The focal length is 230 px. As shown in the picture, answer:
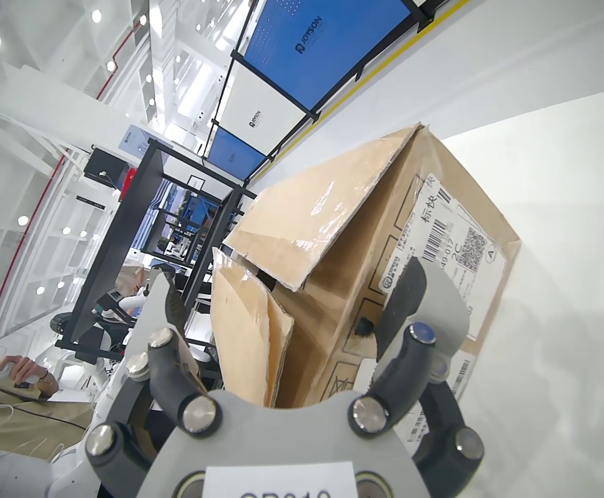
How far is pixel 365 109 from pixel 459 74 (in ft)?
2.751

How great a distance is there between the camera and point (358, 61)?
1976mm

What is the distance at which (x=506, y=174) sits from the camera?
222 millimetres

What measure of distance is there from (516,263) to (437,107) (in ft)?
4.527

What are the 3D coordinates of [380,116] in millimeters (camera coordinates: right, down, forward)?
(631, -996, 1607)

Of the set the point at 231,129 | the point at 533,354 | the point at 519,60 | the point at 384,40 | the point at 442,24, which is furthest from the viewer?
the point at 231,129

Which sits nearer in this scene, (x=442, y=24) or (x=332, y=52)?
(x=442, y=24)

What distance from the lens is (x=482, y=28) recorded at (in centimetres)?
104.2

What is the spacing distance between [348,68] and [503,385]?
2.704 m

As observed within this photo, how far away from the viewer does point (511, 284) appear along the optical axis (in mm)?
191

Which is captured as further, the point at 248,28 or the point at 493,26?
the point at 248,28

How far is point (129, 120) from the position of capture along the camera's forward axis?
2872 mm

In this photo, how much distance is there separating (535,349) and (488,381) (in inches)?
1.77

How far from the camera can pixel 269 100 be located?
2.658 m

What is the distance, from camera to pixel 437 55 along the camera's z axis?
129.7 cm

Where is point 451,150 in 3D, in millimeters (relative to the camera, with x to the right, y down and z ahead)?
(208, -135, 286)

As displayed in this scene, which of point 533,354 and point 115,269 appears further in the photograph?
point 115,269

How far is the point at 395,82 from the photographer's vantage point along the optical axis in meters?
1.602

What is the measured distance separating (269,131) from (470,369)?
3.551 meters

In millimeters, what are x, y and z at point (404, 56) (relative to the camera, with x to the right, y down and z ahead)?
(846, -1511, 1611)

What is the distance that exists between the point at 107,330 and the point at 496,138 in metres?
1.723

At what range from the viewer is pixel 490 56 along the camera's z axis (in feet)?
3.143

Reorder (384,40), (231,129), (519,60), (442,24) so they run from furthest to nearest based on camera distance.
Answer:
(231,129) > (384,40) > (442,24) > (519,60)
